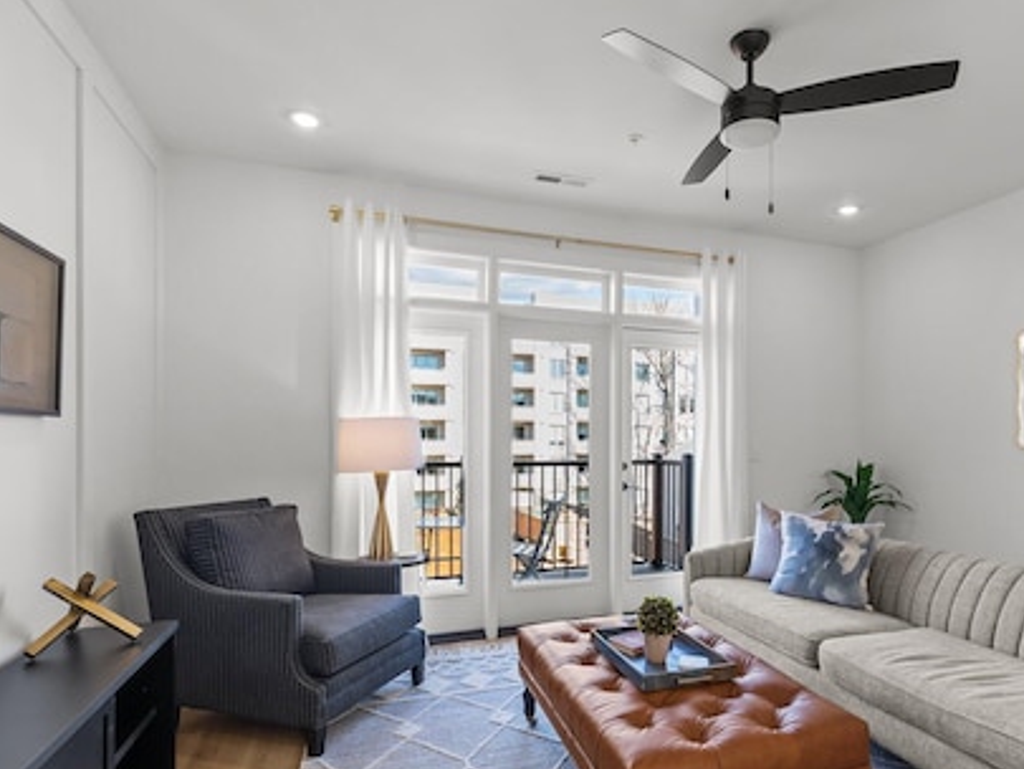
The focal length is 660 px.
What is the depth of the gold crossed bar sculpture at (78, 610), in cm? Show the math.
Edge pixels: (22, 654), (142, 630)
Physical size ≈ 39.9 cm
Apparent size = √((142 - 22)² + (654 - 630)²) = 122 px
Depth = focal length · physical size / apparent size = 660 · 39.9 / 122 = 215.9 cm
